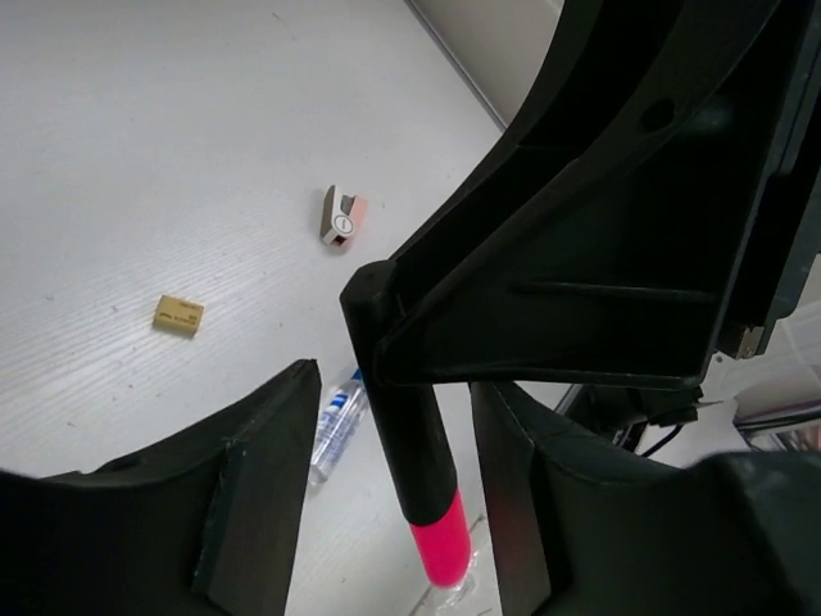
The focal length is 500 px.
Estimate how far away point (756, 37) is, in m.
0.092
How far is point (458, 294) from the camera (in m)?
0.112
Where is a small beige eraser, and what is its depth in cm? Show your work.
Pixel: (177, 315)
Edge pixels: (174, 330), (182, 300)
Span in pixels = √((182 − 174)² + (330 − 300)²) = 31 px
Physical span ≈ 2.4 cm
Depth = focal length × physical span ÷ span in pixels = 500 × 2.4 ÷ 31 = 38.7 cm
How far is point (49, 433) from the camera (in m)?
0.324
